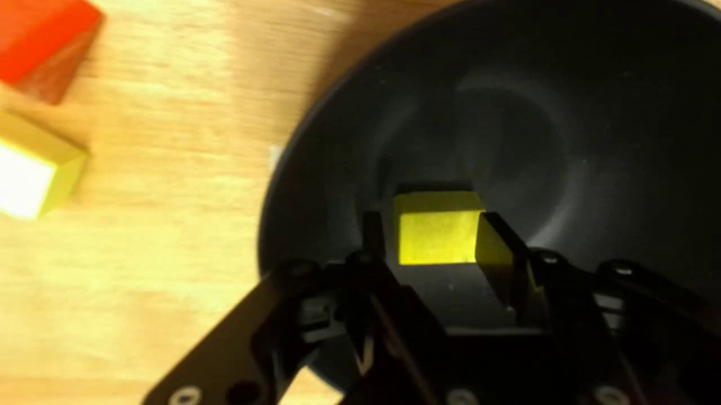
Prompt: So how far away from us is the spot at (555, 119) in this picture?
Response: Its depth is about 17.0 cm.

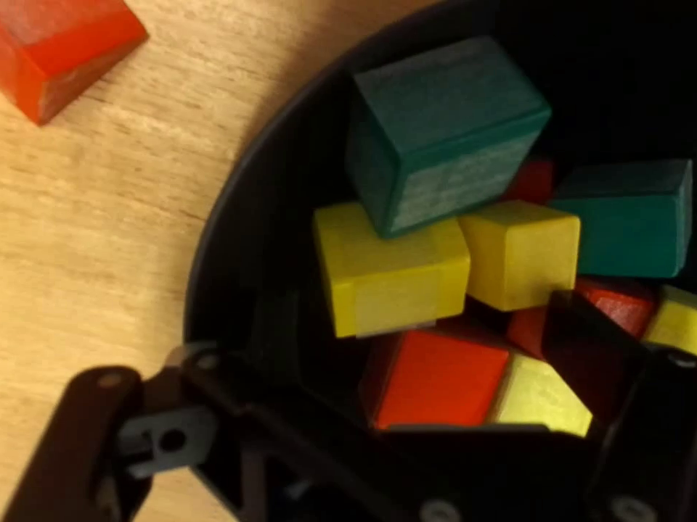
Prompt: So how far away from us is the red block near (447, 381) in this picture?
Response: Its depth is about 17.7 cm.

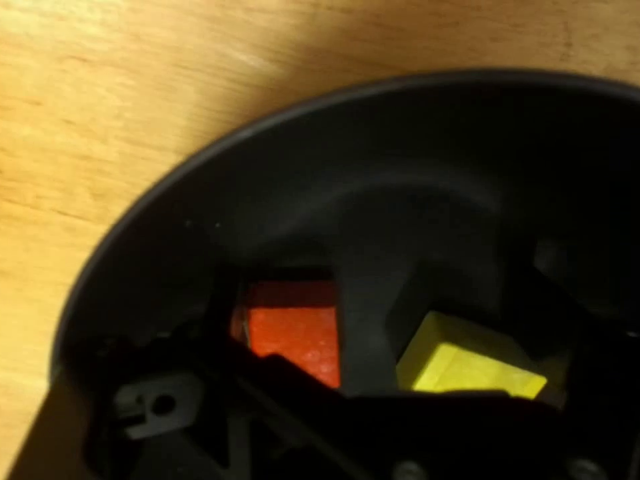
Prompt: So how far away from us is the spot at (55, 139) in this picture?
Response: Its depth is about 14.8 cm.

